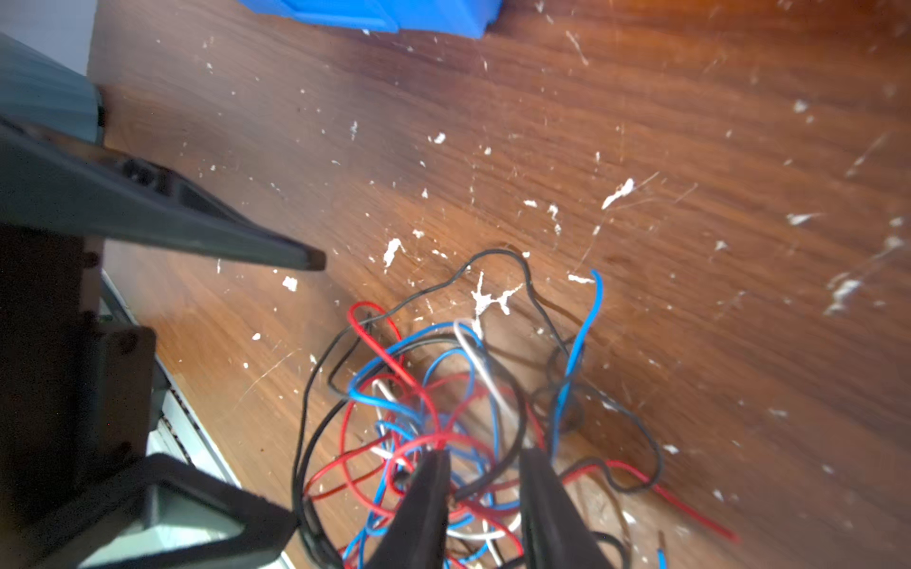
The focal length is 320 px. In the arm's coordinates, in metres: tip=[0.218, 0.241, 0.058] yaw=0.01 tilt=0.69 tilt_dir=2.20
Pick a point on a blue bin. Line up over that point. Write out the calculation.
Blue bin: at (466, 24)
Spot straight below the gripper: (511, 428)
Error right in the image ≈ -0.010 m
Error up in the image ≈ 0.147 m
Image right, in the arm's axes = (cos(yaw), sin(yaw)) = (cos(0.01), sin(0.01)) = (1.000, 0.010)
Image up, in the arm's axes = (-sin(yaw), cos(yaw)) = (-0.010, 1.000)
Move = error right × image right + error up × image up = -0.010 × (1.000, 0.010) + 0.147 × (-0.010, 1.000) = (-0.011, 0.147) m
Target = tip + move = (0.218, 0.241) + (-0.011, 0.147) = (0.207, 0.388) m
Length of the move = √((-0.011)² + 0.147²) = 0.147 m
Already lined up (within 0.02 m)? 0.147 ≥ 0.02, so no
